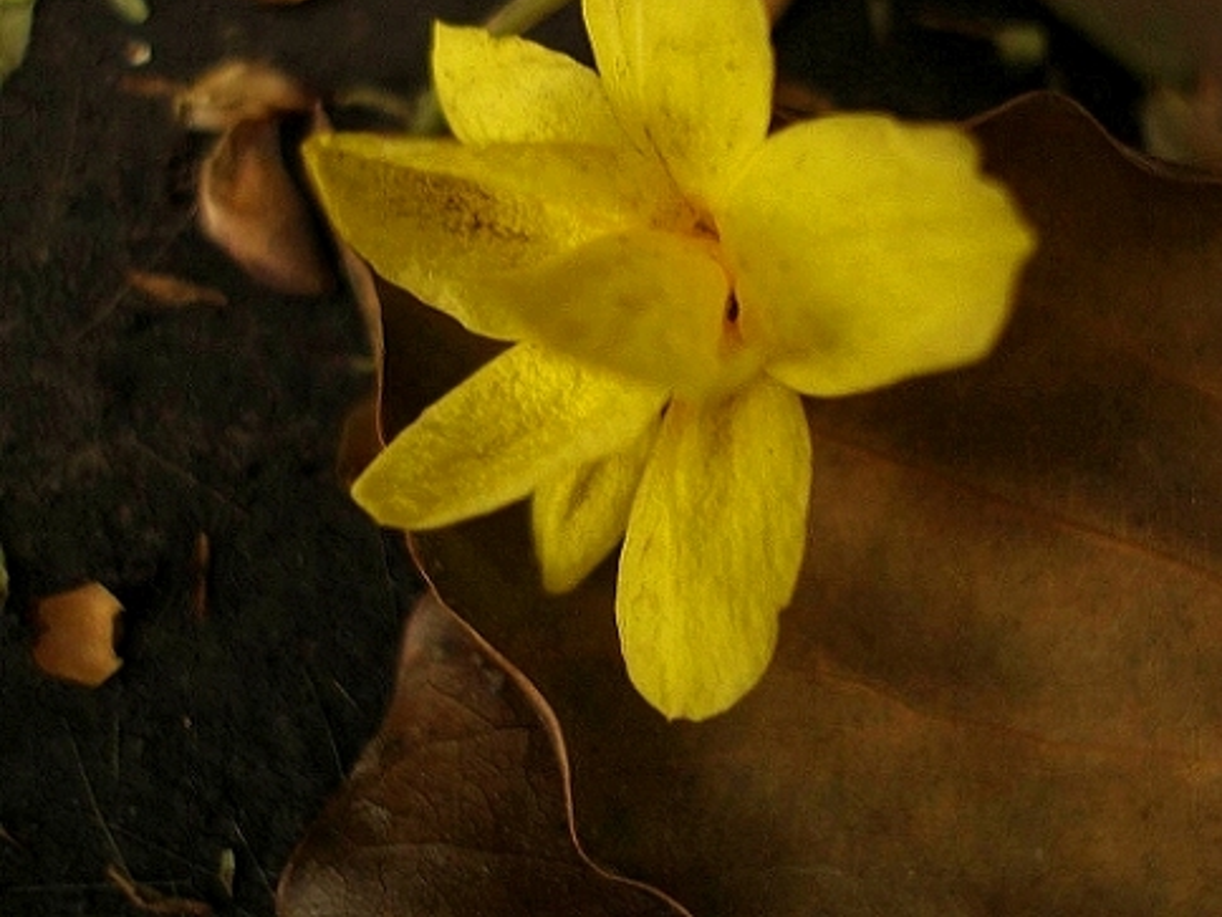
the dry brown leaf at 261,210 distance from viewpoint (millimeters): 150
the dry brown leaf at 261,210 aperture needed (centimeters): 0.6
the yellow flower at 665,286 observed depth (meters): 0.109
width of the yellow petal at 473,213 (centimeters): 0.8
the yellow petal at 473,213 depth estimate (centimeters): 11.1
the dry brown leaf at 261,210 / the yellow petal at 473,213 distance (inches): 1.7
